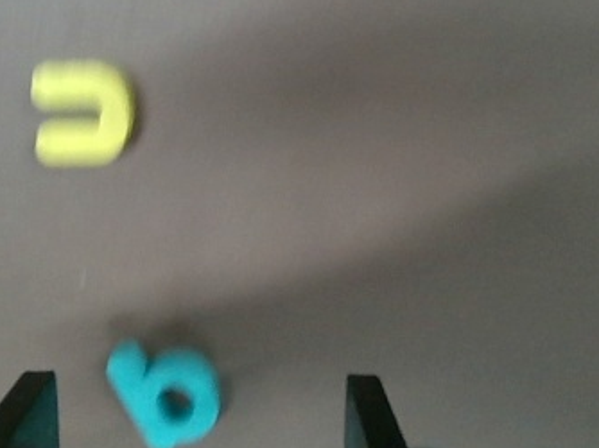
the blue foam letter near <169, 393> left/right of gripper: left
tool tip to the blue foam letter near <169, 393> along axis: 30 mm
